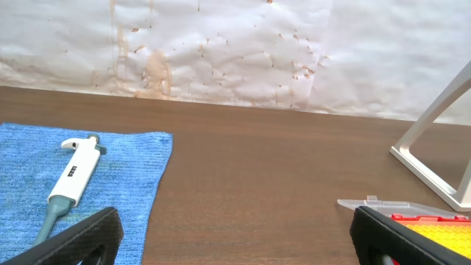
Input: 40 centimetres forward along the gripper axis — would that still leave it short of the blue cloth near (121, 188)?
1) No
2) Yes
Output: 1)
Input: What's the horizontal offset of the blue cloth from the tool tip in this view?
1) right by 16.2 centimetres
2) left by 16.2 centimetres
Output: 2)
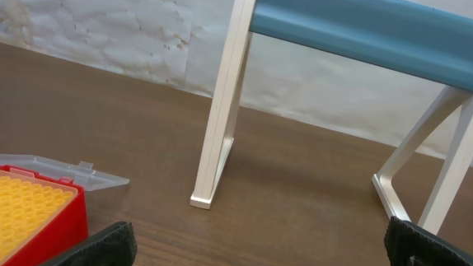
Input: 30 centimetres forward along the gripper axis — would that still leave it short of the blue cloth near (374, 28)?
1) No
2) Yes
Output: 1)
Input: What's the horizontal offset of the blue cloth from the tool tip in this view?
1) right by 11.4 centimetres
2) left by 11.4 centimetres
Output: 1)
